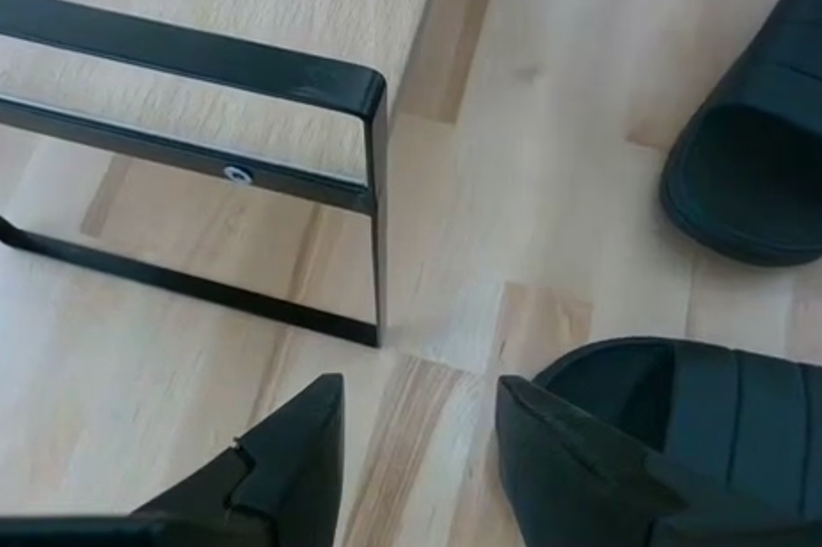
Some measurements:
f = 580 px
In the tool frame, the black slide seen at 803,144 is offset from the fingertips by 18.9cm to the right, 3.2cm up and 17.4cm forward.
